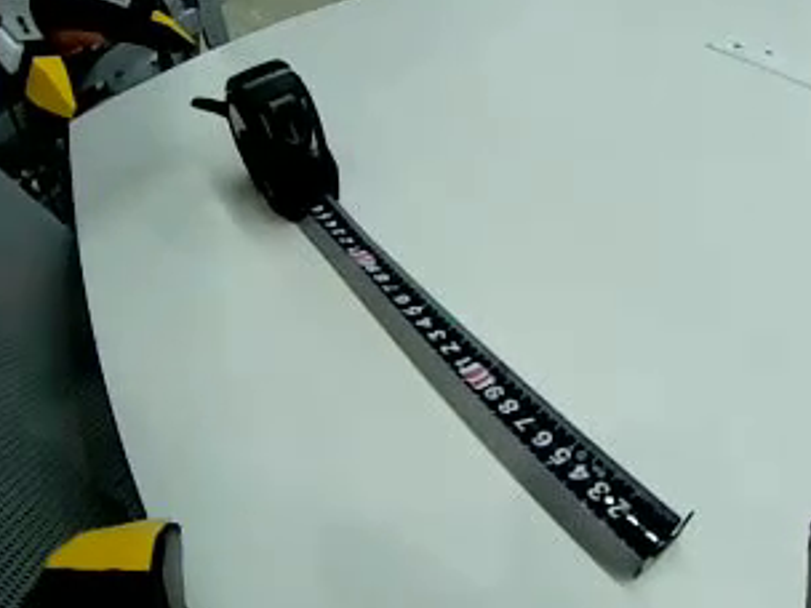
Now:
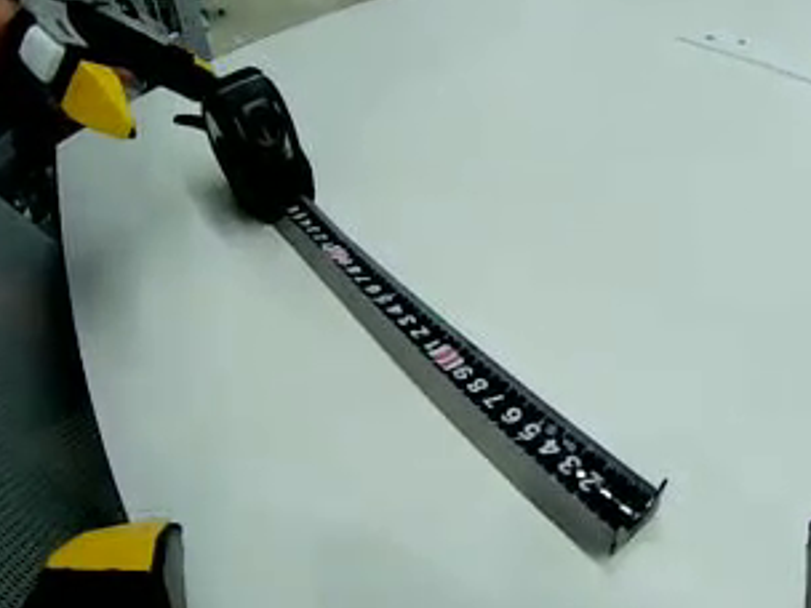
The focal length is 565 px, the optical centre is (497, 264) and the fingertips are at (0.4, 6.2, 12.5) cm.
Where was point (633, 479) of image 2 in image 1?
[659, 507]
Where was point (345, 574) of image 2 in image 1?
[352, 573]
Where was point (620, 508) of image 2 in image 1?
[646, 535]
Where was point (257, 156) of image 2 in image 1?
[283, 153]
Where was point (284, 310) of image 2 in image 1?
[303, 310]
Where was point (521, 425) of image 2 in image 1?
[552, 449]
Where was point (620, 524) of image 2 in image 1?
[647, 552]
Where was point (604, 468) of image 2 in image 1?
[632, 495]
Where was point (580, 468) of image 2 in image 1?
[609, 494]
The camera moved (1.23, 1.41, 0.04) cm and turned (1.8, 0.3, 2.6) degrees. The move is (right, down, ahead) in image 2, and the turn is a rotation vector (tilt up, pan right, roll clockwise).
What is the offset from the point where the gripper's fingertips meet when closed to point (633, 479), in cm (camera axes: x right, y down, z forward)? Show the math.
Same point in image 1: (659, 507)
Lens distortion: too large to triangulate
Depth by eye ≈ 17.2 cm
Right of the camera ≈ 4.4 cm
Down from the camera ≈ 7.0 cm
Offset = (right, down, depth) - fingertips = (4.4, 7.0, 17.2) - (0.4, 6.2, 12.5) = (4.0, 0.8, 4.7) cm
Would closing now pinch that exact spot? no
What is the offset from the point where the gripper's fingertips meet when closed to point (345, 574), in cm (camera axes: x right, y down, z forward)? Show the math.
Same point in image 1: (352, 573)
Lens distortion: too large to triangulate
Depth by eye ≈ 16.9 cm
Right of the camera ≈ -5.2 cm
Down from the camera ≈ 10.7 cm
Offset = (right, down, depth) - fingertips = (-5.2, 10.7, 16.9) - (0.4, 6.2, 12.5) = (-5.6, 4.5, 4.4) cm
Would closing now pinch that exact spot? no
